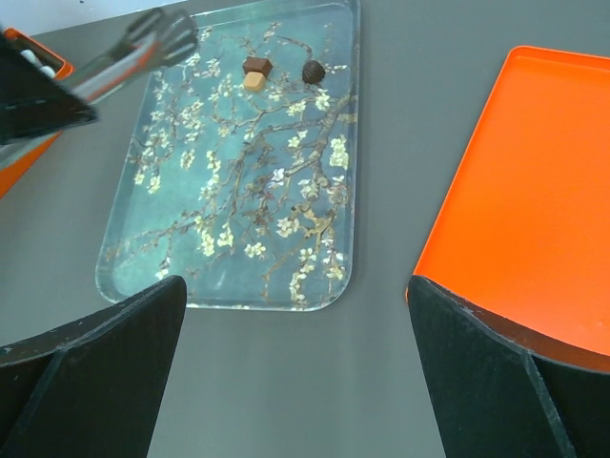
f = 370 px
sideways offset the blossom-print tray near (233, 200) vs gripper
8.0 centimeters left

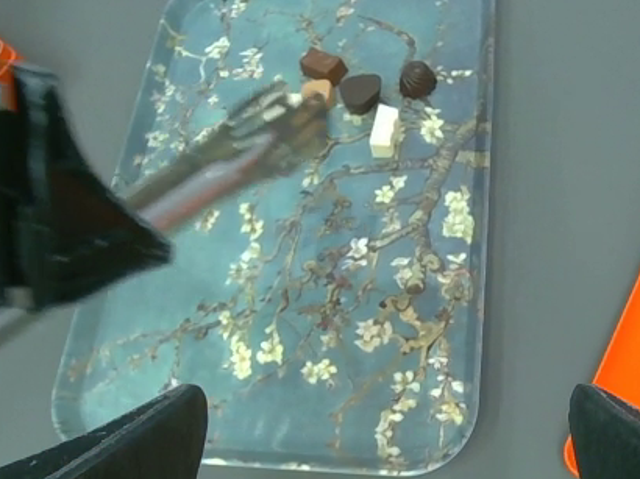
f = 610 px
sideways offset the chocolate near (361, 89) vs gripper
2.6 centimeters left

